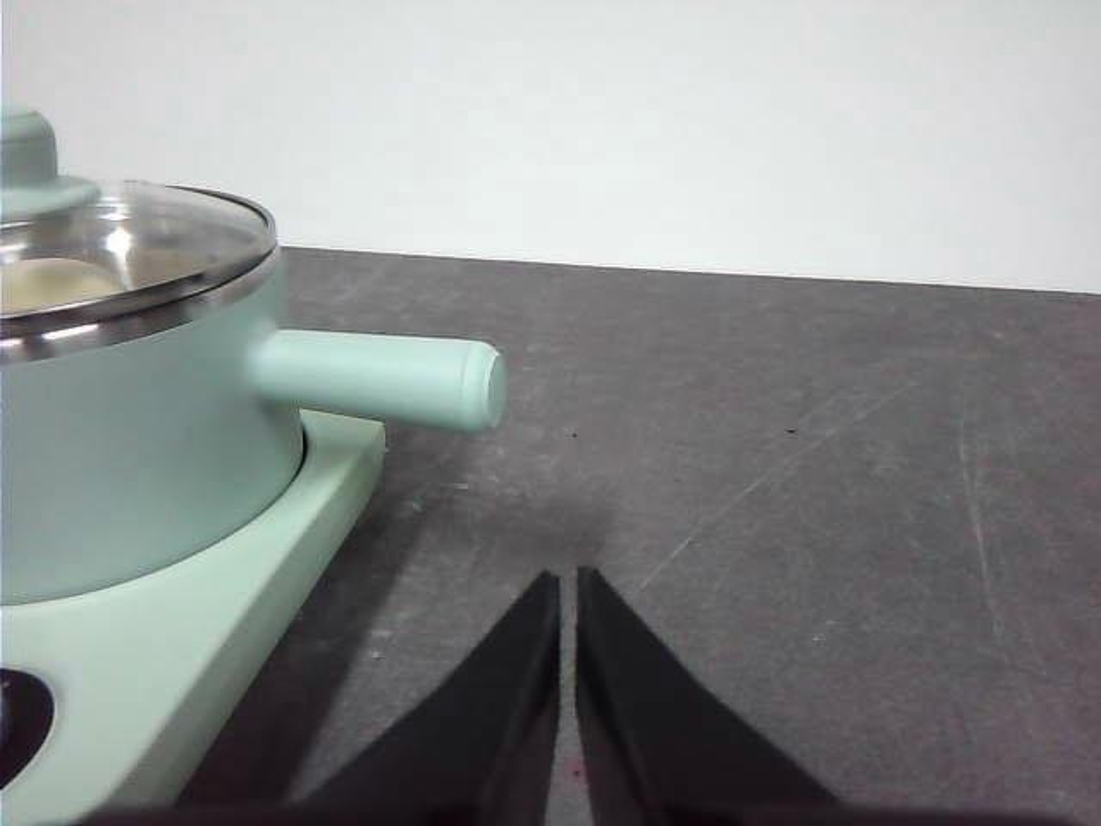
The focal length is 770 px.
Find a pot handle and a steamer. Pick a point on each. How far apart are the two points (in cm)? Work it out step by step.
Pot handle: pixel (387, 377), depth ≈ 25.3 cm
Steamer: pixel (140, 432), depth ≈ 23.4 cm
Difference across the image ≈ 7.2 cm
Depth difference = 25.3 − 23.4 = 1.9 cm
Straight-line distance = √(difference across the image² + depth difference²) = √(7.2² + 1.9²) = 7.4 cm
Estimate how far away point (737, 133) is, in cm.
66.1
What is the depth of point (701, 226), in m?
0.700
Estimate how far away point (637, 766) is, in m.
0.073
